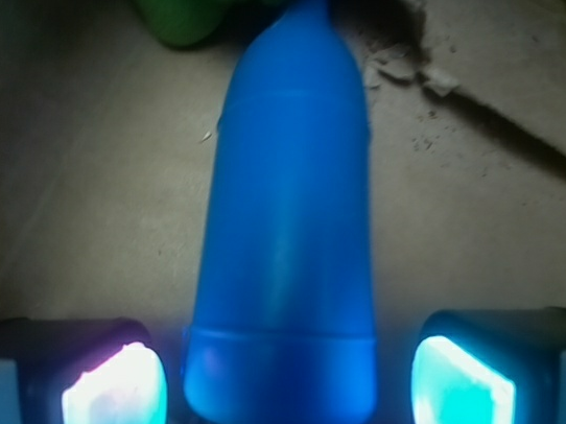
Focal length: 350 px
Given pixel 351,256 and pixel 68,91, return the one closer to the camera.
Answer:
pixel 351,256
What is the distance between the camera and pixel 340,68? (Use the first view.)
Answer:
7.2 cm
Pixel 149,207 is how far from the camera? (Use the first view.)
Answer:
8.9 cm
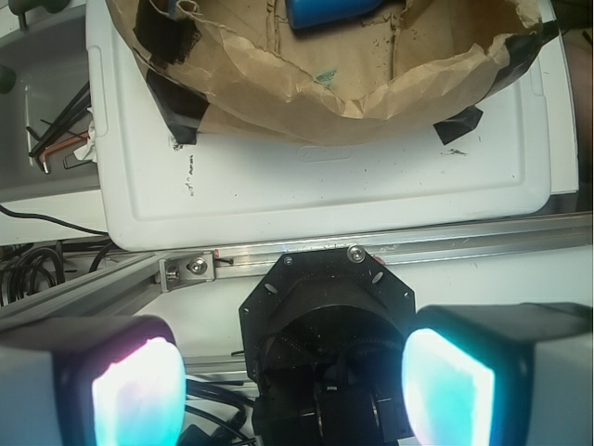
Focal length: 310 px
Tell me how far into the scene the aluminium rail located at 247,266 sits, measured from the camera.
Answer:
29.5 cm
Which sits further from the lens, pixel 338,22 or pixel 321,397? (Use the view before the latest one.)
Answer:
pixel 338,22
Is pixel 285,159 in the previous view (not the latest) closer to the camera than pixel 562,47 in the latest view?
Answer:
yes
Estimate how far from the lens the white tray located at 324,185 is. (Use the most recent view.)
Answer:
28.6 cm
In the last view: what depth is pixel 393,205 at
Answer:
28.1 cm
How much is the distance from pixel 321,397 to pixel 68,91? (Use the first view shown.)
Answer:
9.4 cm
